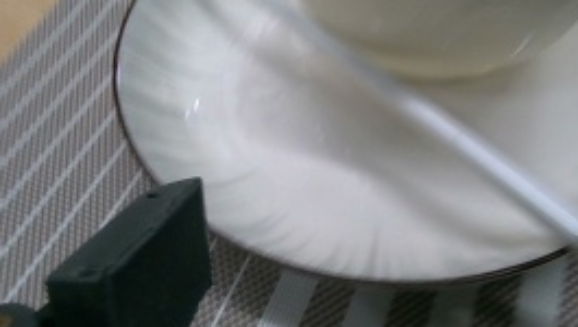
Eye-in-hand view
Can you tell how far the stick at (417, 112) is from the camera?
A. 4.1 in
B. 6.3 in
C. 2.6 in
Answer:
B
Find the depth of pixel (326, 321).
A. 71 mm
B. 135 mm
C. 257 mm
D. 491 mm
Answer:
B
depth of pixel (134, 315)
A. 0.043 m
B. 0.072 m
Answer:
B
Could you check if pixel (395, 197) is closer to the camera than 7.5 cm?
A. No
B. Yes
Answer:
A
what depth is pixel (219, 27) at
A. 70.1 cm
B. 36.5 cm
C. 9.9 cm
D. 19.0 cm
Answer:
D
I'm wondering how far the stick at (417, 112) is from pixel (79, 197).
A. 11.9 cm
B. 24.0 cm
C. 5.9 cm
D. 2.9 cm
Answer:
A
